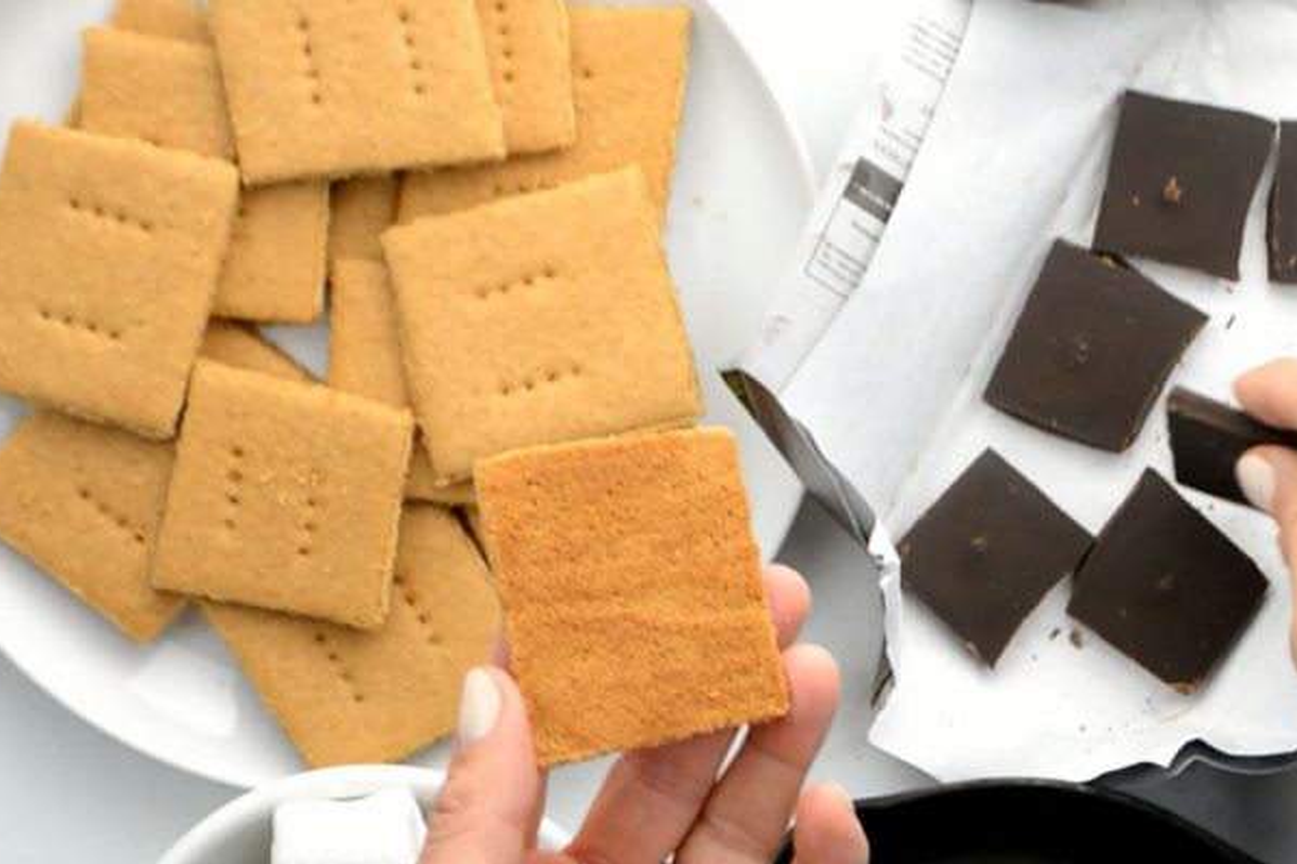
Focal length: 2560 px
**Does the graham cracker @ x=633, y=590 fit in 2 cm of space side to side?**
No

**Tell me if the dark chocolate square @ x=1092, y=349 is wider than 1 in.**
Yes

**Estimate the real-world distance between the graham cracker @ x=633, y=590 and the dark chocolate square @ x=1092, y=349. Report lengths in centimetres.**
16.3

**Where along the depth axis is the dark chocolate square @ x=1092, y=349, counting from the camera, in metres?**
0.593

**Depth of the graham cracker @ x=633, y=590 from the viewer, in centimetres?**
47.7

